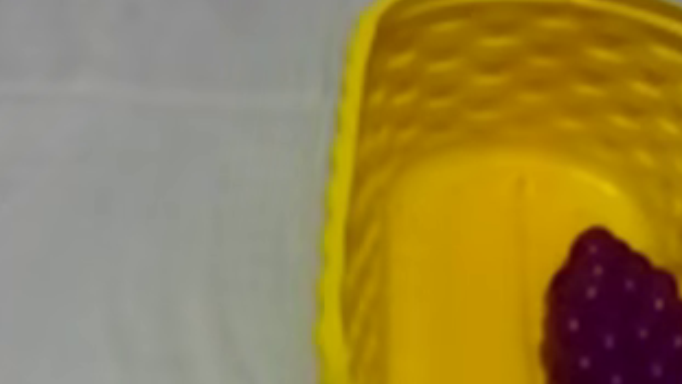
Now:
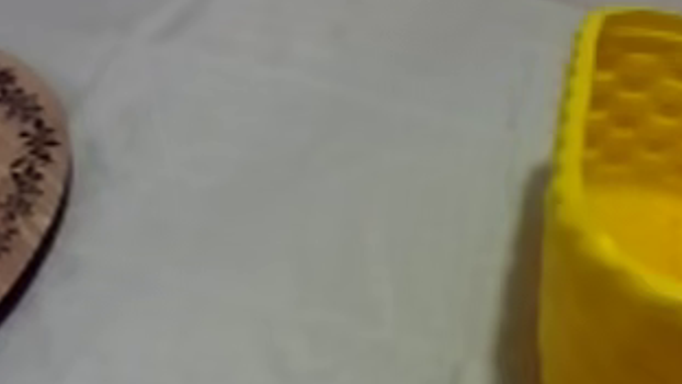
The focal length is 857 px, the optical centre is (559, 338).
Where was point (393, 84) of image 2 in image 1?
[195, 71]
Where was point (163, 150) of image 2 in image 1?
out of view
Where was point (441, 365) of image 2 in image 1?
out of view
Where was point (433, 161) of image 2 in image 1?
[243, 170]
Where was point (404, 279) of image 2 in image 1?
[226, 342]
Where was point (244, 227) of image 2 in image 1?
[58, 317]
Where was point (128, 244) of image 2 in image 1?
out of view
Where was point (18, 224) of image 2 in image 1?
out of view
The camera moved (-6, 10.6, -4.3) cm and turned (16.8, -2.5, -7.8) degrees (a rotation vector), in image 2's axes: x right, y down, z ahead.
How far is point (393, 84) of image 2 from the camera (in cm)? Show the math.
Same point in image 1: (195, 71)
Lens distortion: too large to triangulate
Estimated depth ≈ 46.5 cm
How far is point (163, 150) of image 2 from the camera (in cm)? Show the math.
Same point in image 1: out of view, so can't triangulate
Estimated depth ≈ 37.8 cm
